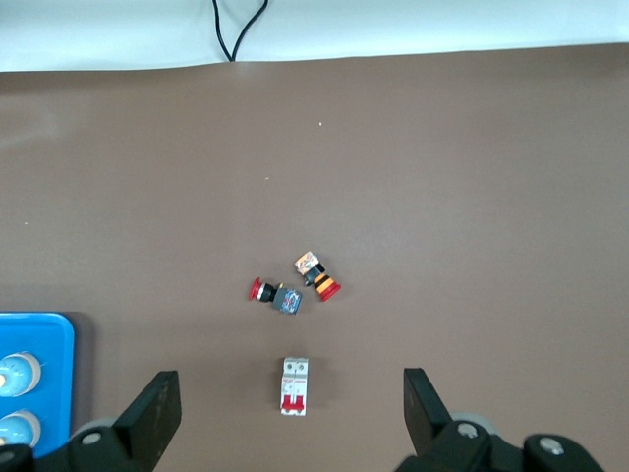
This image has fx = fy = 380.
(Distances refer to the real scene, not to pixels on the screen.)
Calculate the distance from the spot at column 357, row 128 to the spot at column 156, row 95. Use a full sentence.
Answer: The distance from the spot at column 357, row 128 to the spot at column 156, row 95 is 344 millimetres.
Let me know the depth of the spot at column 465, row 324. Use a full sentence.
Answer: Along the camera's viewing axis, the spot at column 465, row 324 is 607 millimetres out.
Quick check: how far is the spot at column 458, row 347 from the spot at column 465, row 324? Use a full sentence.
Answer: As the crow flies, the spot at column 458, row 347 to the spot at column 465, row 324 is 39 millimetres.
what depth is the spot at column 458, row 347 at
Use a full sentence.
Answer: Looking through the camera, the spot at column 458, row 347 is about 604 millimetres away.
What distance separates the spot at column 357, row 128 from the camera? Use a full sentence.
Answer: The camera depth at the spot at column 357, row 128 is 634 millimetres.
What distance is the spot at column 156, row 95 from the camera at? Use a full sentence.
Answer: The estimated depth of the spot at column 156, row 95 from the camera is 641 millimetres.
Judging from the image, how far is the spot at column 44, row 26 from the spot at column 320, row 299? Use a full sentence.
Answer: Taking depth into account, the spot at column 44, row 26 and the spot at column 320, row 299 are 642 millimetres apart.
